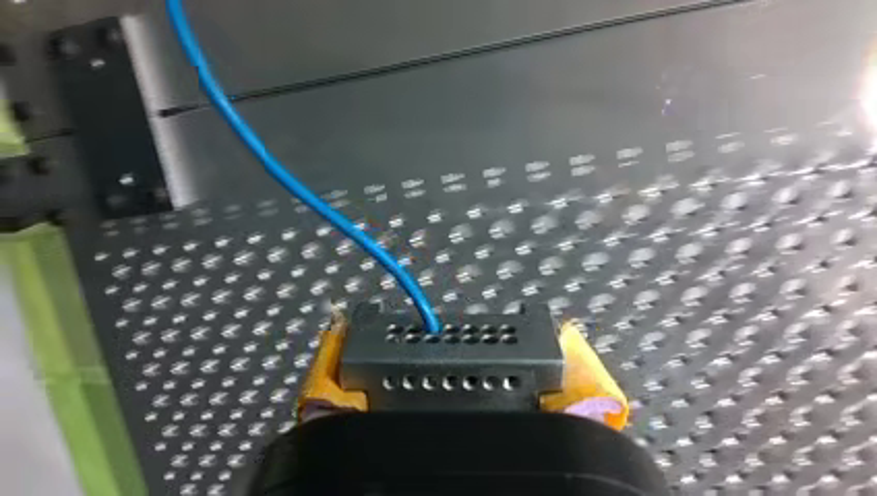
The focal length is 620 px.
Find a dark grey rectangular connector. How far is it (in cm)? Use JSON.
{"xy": [485, 366], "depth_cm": 11.2}
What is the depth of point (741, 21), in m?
0.245
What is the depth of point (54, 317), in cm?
37.5
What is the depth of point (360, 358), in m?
0.114
